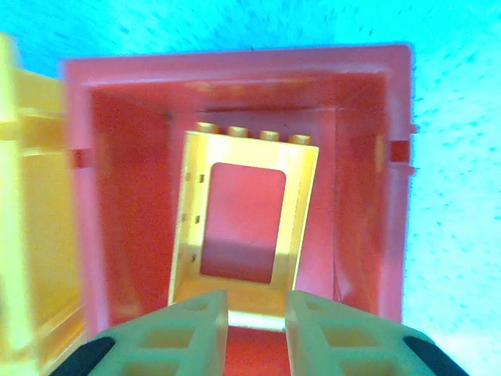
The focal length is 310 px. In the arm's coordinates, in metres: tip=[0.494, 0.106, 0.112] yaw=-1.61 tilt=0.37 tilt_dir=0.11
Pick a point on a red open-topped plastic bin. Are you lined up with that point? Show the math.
Red open-topped plastic bin: pixel (235, 66)
Where the gripper would land: (264, 234)
Error right in the image ≈ -0.008 m
Error up in the image ≈ 0.075 m
Image right, in the arm's axes = (cos(yaw), sin(yaw)) = (cos(-1.61), sin(-1.61)) = (-0.039, -0.999)
Image up, in the arm's axes = (-sin(yaw), cos(yaw)) = (0.999, -0.039)
Move = error right * image right + error up * image up = -0.008 * (-0.039, -0.999) + 0.075 * (0.999, -0.039) = (0.075, 0.005) m
Target = tip + move = (0.494, 0.106) + (0.075, 0.005) = (0.569, 0.111) m
Distance to move = sqrt(0.075^2 + 0.005^2) = 0.075 m
Lined up (within 0.02 m)? 0.075 >= 0.02, so no
